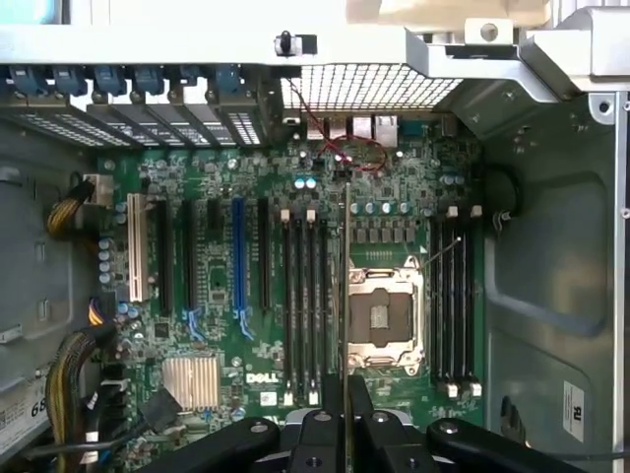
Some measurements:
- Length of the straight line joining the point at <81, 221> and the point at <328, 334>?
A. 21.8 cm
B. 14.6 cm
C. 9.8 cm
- A. 21.8 cm
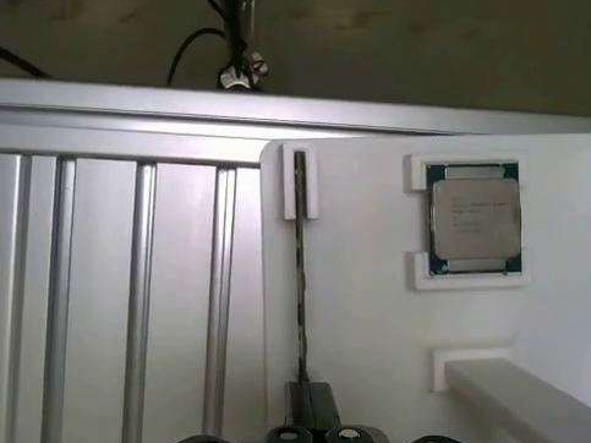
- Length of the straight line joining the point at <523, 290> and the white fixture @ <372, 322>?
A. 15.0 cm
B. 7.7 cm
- B. 7.7 cm
